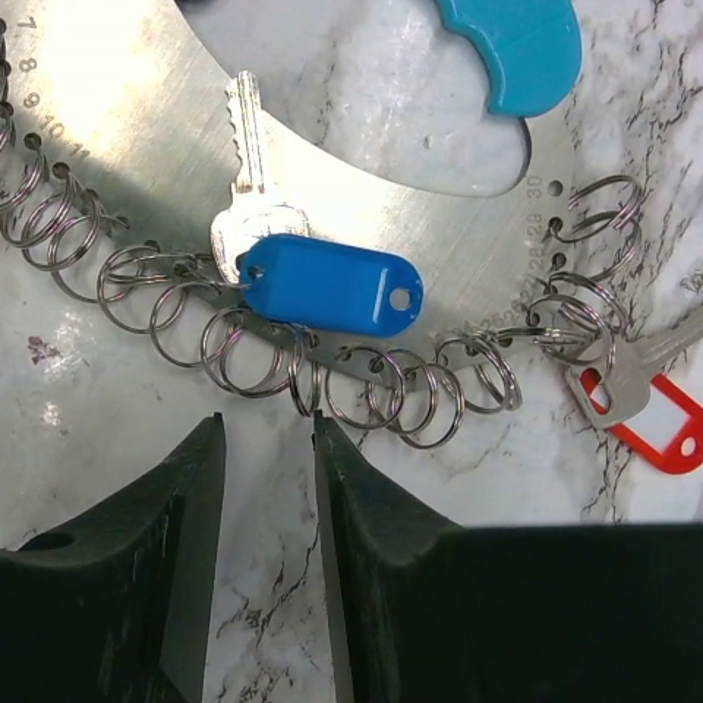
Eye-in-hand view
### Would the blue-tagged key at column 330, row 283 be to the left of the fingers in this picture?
nope

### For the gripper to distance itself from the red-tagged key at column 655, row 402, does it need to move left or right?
left

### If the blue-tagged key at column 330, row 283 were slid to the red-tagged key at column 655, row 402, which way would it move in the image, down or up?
down

